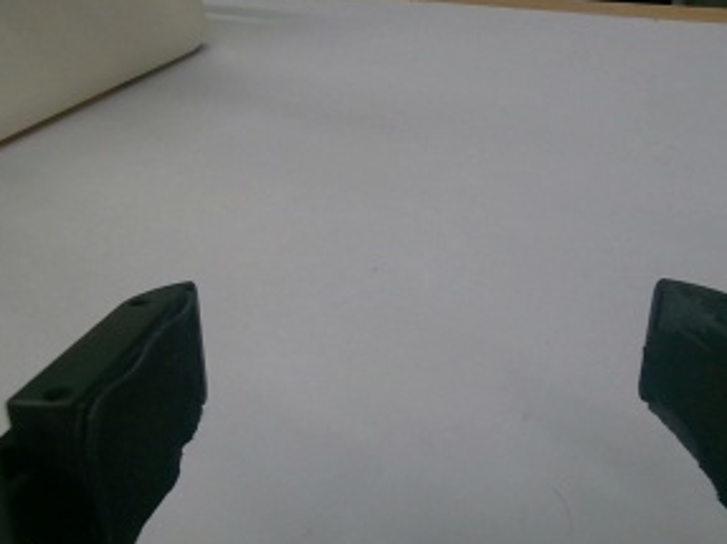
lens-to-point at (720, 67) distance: 316 millimeters
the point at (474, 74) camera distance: 348 millimeters
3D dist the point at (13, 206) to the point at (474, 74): 275 millimeters
